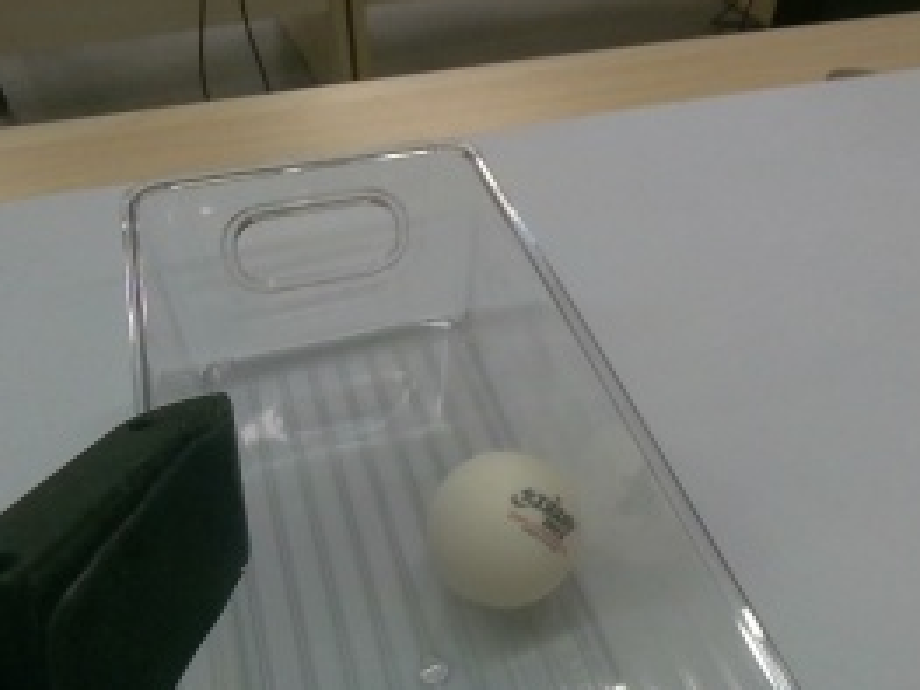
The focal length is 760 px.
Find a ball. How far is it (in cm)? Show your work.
Location: (505, 527)
Endpoints: (501, 450), (501, 607)
Apparent size = 607 - 450 = 157 px
True size ≈ 4.0 cm
Depth = focal length × true size / apparent size = 760 × 4.0 / 157 = 19.4 cm
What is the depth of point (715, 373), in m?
0.275
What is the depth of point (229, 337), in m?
0.259
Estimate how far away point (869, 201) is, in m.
0.352
